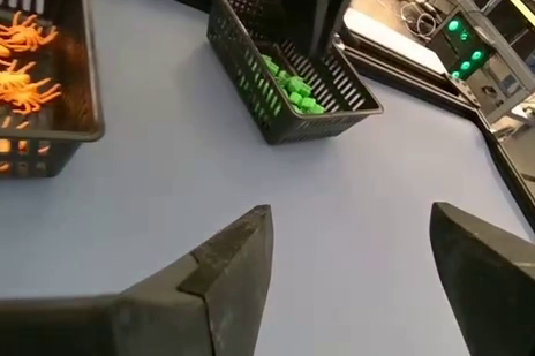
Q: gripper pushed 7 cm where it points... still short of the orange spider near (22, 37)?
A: yes
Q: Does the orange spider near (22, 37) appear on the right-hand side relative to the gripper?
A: no
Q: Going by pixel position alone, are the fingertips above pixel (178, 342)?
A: yes
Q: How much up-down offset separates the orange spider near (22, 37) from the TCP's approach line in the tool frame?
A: 5 cm up
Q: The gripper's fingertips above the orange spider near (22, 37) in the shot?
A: no
